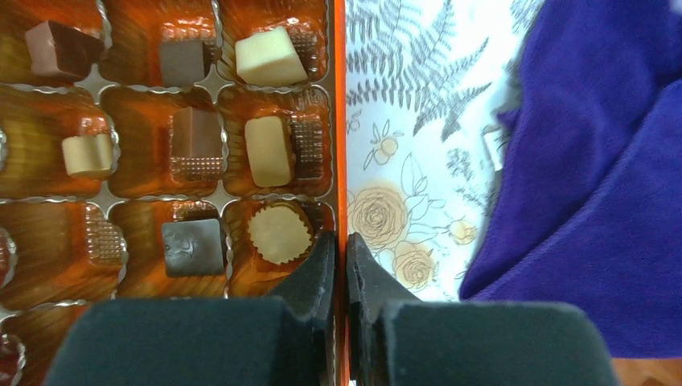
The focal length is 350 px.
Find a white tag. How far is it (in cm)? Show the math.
Position in the image: (495, 134)
Edge pixels: (492, 125), (504, 159)
Apparent size = √((504 - 492)² + (159 - 125)²) = 36 px
True size ≈ 2.3 cm
Distance = focal length × true size / apparent size = 350 × 2.3 / 36 = 22.4 cm
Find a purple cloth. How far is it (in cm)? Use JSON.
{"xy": [581, 248], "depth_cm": 19.7}
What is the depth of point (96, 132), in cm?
16.8
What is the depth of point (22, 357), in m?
0.143
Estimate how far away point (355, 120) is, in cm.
20.5
